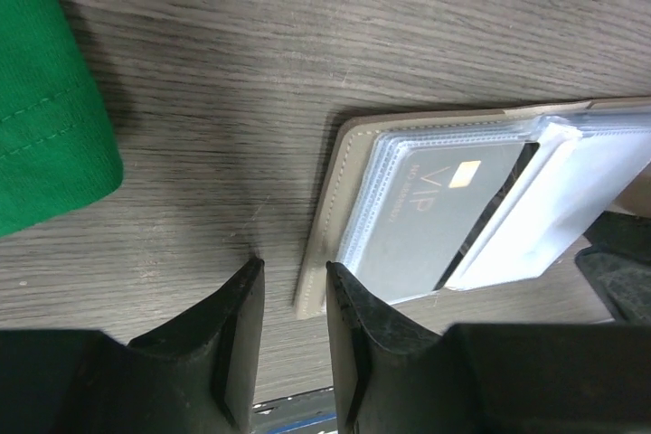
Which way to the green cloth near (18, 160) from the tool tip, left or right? Left
